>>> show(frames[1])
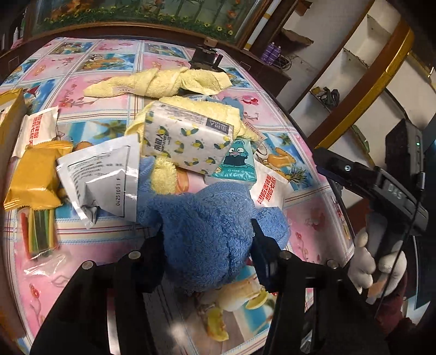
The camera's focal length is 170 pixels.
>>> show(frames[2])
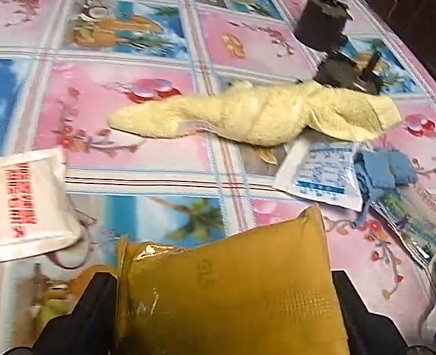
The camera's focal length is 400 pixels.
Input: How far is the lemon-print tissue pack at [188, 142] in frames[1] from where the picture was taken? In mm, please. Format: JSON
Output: {"answer_mm": 133}
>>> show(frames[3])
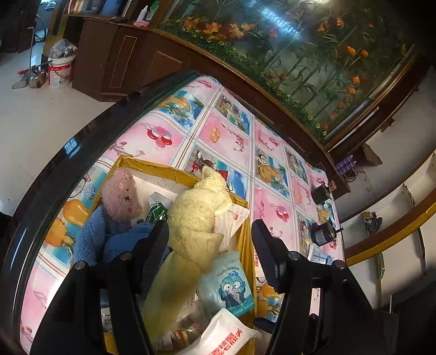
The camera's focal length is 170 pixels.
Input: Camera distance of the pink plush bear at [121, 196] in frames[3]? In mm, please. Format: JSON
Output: {"answer_mm": 149}
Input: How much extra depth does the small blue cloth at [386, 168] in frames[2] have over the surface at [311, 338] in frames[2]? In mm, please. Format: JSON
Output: {"answer_mm": 214}
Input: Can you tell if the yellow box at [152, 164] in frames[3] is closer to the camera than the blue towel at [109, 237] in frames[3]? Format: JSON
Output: {"answer": false}
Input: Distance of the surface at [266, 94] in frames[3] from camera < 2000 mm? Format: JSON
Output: {"answer": true}
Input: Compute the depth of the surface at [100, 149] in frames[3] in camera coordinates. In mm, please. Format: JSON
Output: {"answer_mm": 201}
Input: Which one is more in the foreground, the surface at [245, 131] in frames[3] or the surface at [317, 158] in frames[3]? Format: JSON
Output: {"answer": "surface at [245, 131] in frames[3]"}
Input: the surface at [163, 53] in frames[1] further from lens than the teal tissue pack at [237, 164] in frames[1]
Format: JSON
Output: {"answer": true}
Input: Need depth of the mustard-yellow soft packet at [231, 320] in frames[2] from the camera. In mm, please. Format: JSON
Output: {"answer_mm": 90}
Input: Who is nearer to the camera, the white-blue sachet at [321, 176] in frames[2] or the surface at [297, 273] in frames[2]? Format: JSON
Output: {"answer": "surface at [297, 273] in frames[2]"}
